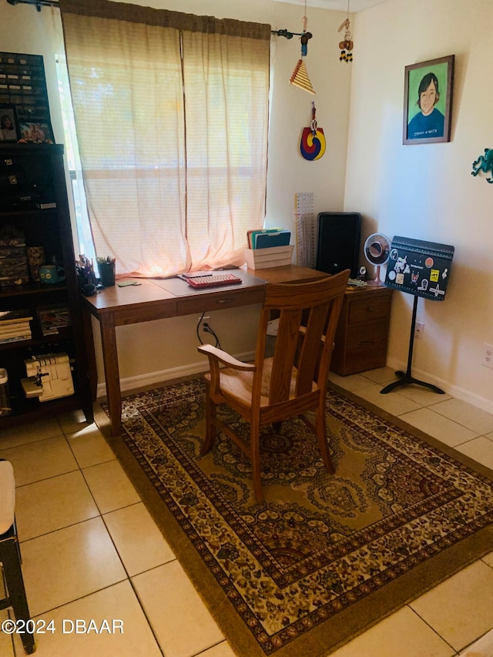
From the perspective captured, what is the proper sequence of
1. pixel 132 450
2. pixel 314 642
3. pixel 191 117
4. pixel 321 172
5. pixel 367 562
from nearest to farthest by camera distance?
1. pixel 314 642
2. pixel 367 562
3. pixel 132 450
4. pixel 191 117
5. pixel 321 172

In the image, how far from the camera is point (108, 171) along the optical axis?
2771mm

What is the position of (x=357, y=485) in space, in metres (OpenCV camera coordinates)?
(0.51, 0.73, 2.19)

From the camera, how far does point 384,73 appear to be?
10.4 feet

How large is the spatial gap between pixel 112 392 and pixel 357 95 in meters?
2.67

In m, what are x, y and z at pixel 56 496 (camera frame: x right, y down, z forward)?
(-0.85, 0.75, 2.13)

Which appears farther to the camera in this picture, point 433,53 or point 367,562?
point 433,53

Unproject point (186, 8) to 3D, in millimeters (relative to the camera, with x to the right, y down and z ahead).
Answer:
(-349, -1873, 2768)

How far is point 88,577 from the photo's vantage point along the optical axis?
5.65 feet

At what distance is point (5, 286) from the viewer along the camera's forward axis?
7.97 ft

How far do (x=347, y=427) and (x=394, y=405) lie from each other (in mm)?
441

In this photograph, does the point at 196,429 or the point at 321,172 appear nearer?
the point at 196,429

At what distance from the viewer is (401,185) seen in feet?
10.5

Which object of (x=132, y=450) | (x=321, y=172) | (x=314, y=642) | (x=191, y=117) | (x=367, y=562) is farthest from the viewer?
(x=321, y=172)

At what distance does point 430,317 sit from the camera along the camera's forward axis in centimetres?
316

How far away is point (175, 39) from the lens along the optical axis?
2.73m

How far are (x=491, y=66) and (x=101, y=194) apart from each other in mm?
2263

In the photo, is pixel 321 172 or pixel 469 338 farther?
pixel 321 172

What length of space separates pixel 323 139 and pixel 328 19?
76 cm

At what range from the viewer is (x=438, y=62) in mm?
2746

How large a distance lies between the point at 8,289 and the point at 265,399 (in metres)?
1.43

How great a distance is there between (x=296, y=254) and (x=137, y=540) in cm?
233

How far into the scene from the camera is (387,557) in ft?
5.88
